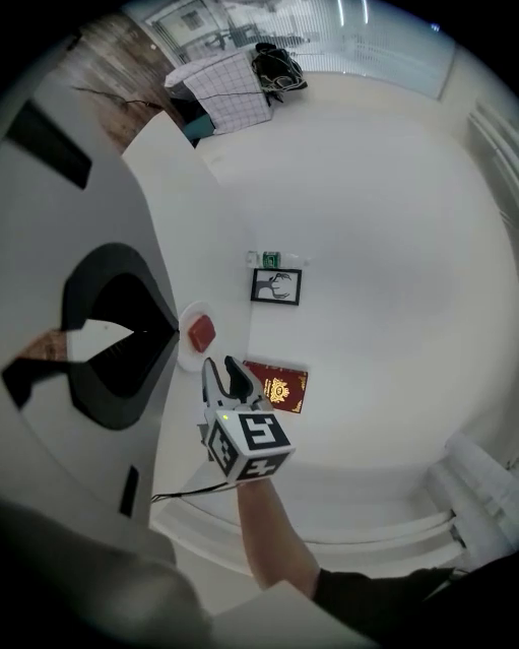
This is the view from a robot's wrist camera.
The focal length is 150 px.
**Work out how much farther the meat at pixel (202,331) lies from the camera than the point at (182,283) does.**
4.2 cm

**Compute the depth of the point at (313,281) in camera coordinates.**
61.0 cm

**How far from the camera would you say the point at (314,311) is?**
60.9 cm

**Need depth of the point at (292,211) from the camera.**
63.3 cm

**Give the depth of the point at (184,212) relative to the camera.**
24.3 cm

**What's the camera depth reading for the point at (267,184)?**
66.7 cm

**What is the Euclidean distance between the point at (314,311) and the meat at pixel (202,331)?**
46.0 cm

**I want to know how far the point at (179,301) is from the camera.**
27.1 cm

